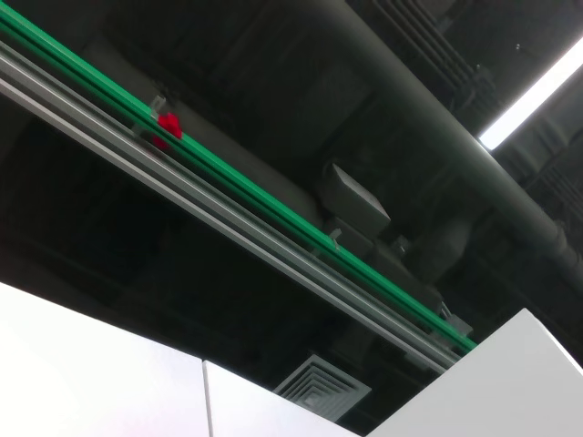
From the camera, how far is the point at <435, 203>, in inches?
I'd say 129.6 inches.
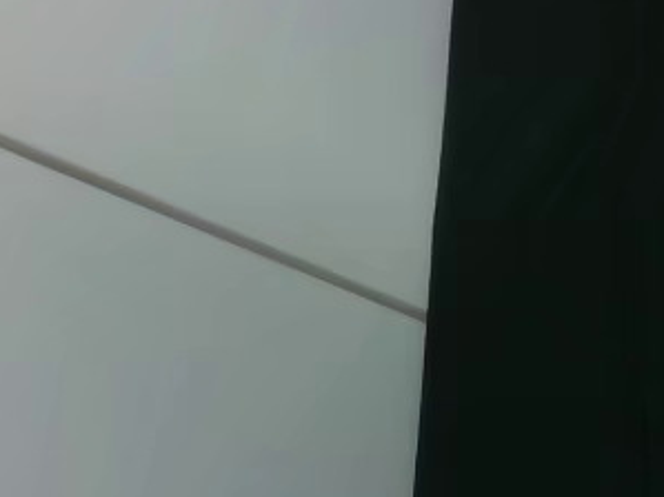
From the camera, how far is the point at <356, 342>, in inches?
I'd say 20.5 inches.
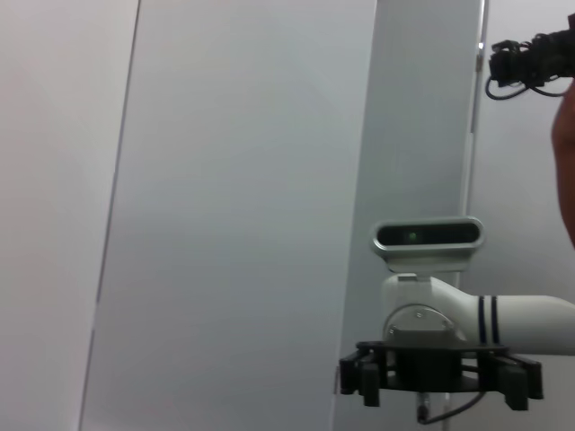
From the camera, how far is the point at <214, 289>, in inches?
I'd say 33.1 inches.
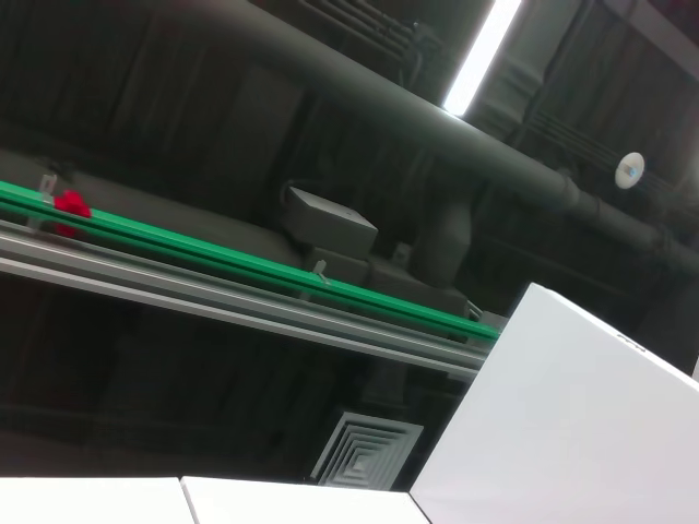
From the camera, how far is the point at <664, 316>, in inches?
I'd say 199.7 inches.
